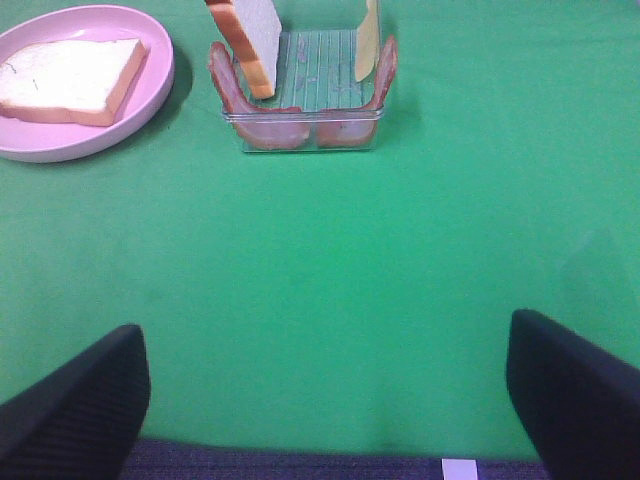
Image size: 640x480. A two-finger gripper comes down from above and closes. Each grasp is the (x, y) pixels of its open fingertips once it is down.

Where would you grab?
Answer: [[362, 85], [407, 87]]

